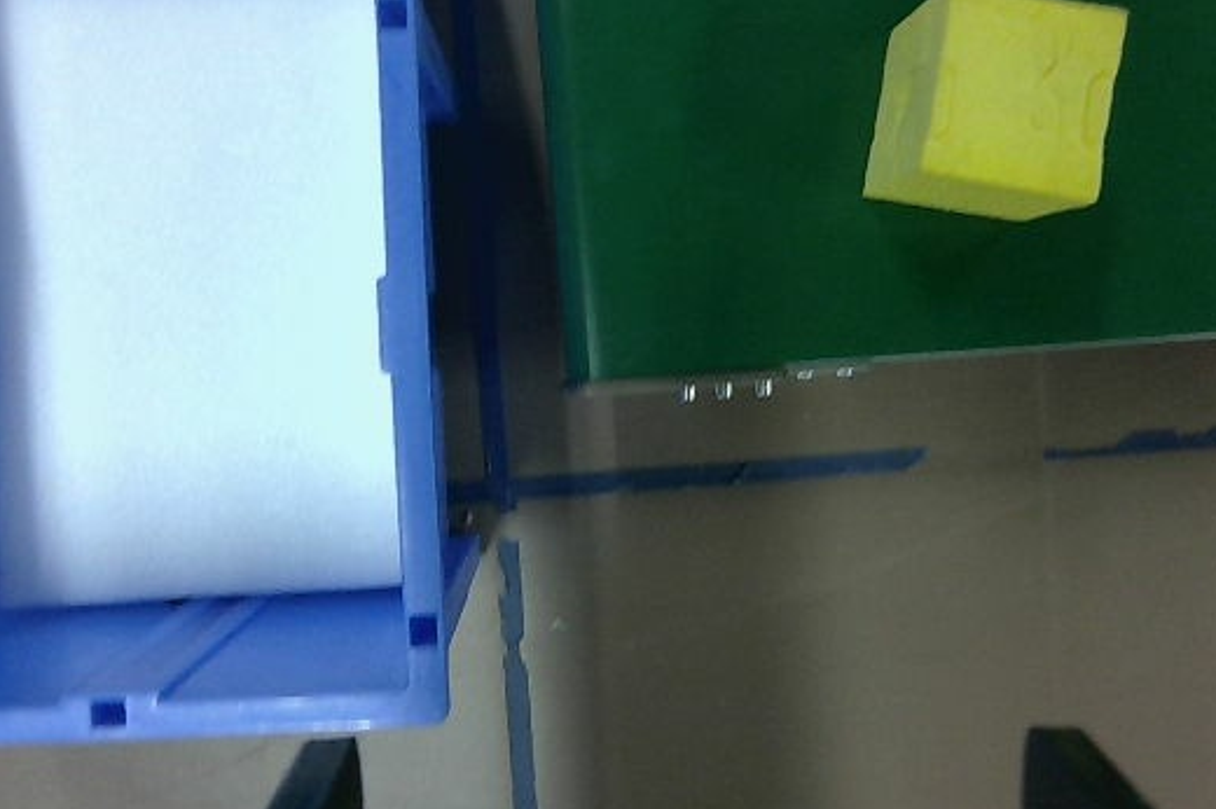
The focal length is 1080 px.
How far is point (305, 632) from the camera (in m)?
0.396
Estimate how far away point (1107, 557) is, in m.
0.480
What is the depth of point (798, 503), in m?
0.476
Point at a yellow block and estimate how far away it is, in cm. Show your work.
Location: (1002, 101)
Endpoints: (883, 83), (1109, 120)
Size in the image = sqrt((1109 - 883)^2 + (120 - 83)^2) = 229 px
Real size: about 7.8 cm
Depth = focal length * real size / size in the image = 1080 * 7.8 / 229 = 36.8 cm
